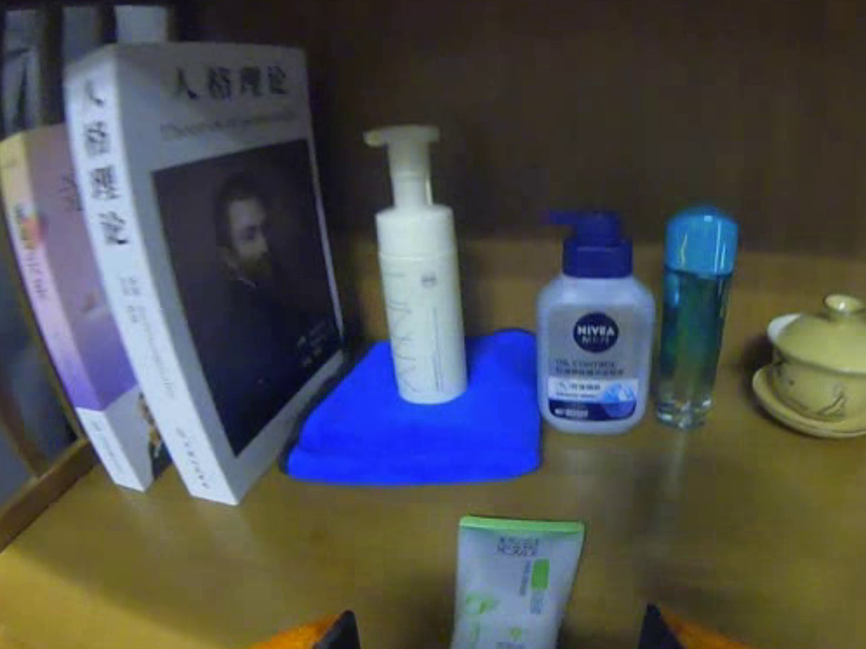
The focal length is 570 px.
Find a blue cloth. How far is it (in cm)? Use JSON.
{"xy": [381, 441], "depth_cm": 28.7}
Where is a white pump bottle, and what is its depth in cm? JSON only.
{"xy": [419, 279], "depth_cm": 28.8}
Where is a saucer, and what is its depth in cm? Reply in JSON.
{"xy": [799, 423], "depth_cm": 29.3}
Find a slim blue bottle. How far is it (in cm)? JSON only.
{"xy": [698, 235], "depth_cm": 25.1}
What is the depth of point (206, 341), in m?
0.243
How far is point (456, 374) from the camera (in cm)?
32.4
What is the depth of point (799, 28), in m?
0.245
